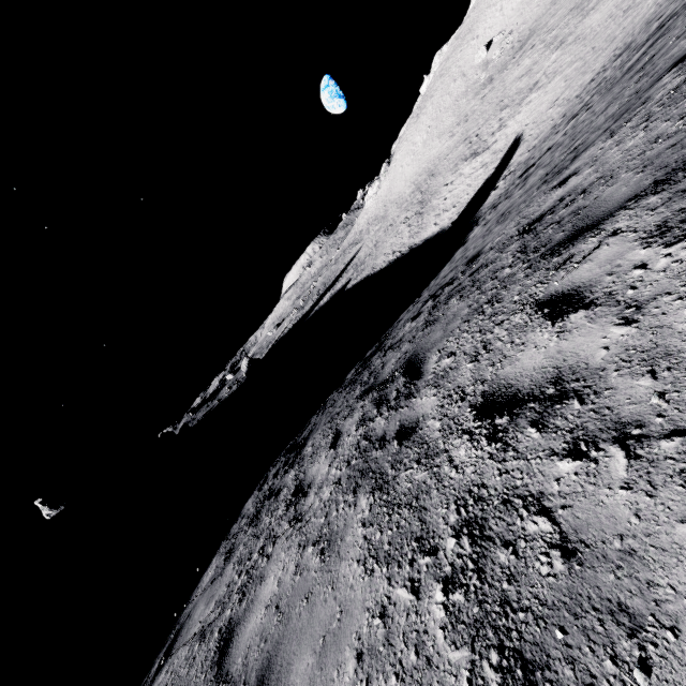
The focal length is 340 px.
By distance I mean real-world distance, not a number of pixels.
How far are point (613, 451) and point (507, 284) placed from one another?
9.52 feet

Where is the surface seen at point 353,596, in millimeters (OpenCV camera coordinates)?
(77, 1924, 2604)

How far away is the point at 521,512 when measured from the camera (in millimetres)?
1926

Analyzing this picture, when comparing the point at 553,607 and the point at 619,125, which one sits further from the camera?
the point at 619,125

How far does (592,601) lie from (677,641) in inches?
11.3

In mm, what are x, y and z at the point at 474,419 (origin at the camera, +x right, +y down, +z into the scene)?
(1107, 646, 2891)

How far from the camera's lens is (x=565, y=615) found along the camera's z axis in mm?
1432

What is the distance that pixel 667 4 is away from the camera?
12.3m

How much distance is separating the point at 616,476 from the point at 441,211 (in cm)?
3929

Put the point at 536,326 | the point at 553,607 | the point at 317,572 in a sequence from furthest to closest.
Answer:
the point at 317,572 > the point at 536,326 > the point at 553,607

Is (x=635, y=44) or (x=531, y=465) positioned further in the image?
(x=635, y=44)

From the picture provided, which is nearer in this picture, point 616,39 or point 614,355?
point 614,355

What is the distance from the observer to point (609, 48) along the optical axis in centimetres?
1862

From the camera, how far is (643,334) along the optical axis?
200cm

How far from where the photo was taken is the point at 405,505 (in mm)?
2879

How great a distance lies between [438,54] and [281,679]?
9851cm

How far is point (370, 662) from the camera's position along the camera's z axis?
2053 mm

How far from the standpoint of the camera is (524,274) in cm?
395

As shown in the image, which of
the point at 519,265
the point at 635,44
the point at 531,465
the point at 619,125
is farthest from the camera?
the point at 635,44

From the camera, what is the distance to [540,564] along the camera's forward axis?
1.65 metres

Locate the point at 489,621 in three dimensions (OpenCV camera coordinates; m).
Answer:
(0.71, 1.35, 1.67)

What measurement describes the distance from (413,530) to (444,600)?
642 millimetres

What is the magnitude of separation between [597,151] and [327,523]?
6.56 meters
